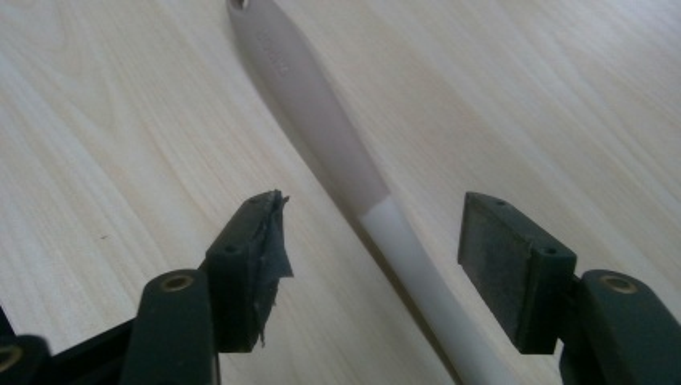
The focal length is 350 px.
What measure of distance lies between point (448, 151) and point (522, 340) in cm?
9.4

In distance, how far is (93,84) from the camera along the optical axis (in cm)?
15.1

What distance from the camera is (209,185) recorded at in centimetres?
14.2

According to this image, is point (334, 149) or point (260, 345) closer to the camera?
point (260, 345)

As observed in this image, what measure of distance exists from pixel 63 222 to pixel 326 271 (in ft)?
0.34

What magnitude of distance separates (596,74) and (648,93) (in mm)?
26

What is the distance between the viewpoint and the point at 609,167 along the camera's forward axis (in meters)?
0.15

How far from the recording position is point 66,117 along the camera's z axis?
14.6cm

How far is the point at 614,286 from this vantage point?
0.210 ft

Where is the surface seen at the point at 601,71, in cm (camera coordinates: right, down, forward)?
(12.9, -6.0, 17.0)

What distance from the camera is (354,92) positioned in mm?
157

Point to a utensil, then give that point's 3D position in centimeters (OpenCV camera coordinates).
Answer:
(346, 172), at (0.3, -0.9, 14.5)

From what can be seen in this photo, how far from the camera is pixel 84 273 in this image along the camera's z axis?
0.427 feet

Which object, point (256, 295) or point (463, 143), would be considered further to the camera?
point (463, 143)

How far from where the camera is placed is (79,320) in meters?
0.13

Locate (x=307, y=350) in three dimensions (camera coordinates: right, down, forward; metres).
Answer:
(-0.012, 0.058, 0.127)

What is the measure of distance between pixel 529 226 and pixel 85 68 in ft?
0.60

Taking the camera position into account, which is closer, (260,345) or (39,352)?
(39,352)
